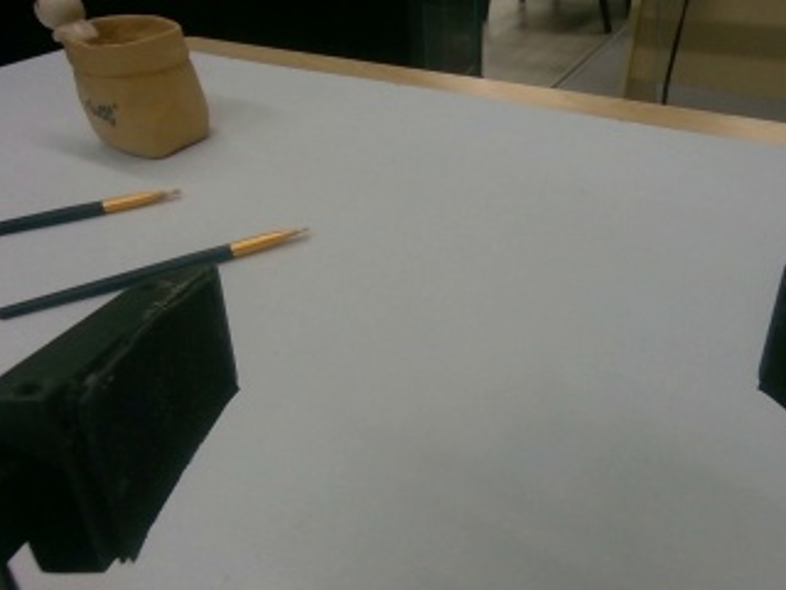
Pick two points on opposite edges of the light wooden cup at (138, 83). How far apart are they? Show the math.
Real span ≈ 8.0 cm
Opposite edges: (81, 104), (192, 65)
Span in the image = √((192 - 81)² + (104 - 65)²) = 118 px
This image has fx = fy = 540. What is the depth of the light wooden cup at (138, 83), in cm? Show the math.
Depth = focal length × real span / span in the image = 540 × 8.0 / 118 = 36.6 cm
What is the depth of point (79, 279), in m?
0.27
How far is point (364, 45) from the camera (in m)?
1.50
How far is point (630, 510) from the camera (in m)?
0.17
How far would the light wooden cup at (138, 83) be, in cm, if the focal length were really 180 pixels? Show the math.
Depth = focal length × real span / span in the image = 180 × 8.0 / 118 = 12.2 cm
